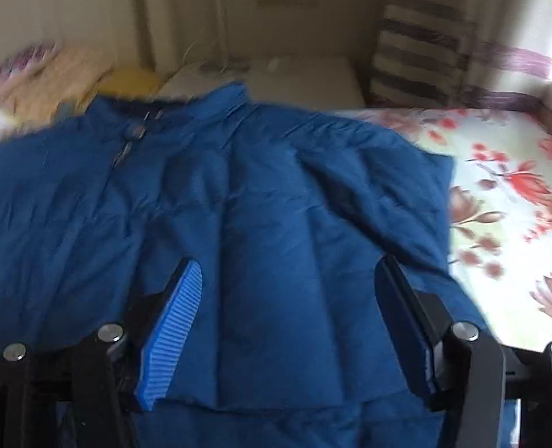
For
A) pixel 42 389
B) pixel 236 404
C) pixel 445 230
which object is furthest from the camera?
pixel 445 230

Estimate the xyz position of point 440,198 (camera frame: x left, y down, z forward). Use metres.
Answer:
(-0.106, -0.014, 0.211)

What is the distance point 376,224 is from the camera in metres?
0.188

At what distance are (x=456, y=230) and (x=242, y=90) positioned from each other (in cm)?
24.8

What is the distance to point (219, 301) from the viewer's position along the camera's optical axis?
0.164 meters

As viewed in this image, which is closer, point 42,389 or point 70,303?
point 42,389

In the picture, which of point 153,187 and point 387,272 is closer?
point 387,272

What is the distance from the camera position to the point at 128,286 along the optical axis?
16.9cm

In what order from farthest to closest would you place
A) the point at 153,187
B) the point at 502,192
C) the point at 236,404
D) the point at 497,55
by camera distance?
the point at 497,55
the point at 502,192
the point at 153,187
the point at 236,404

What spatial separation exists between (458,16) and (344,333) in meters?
0.641

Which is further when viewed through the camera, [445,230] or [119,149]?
[119,149]

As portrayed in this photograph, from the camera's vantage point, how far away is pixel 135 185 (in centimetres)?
23.1

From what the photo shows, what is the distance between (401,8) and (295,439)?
2.503ft

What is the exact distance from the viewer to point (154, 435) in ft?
0.398

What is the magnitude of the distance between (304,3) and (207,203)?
893 mm

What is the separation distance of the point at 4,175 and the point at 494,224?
1.501ft

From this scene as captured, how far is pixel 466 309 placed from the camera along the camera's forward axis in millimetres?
144

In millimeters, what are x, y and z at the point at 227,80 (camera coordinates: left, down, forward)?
(125, -361, 838)

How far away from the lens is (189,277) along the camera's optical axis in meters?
0.113

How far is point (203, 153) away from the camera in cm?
25.8

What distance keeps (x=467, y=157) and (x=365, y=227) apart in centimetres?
18.3

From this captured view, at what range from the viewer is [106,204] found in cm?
21.6

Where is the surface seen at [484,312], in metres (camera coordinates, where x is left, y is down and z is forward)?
(-0.124, 0.057, 0.182)
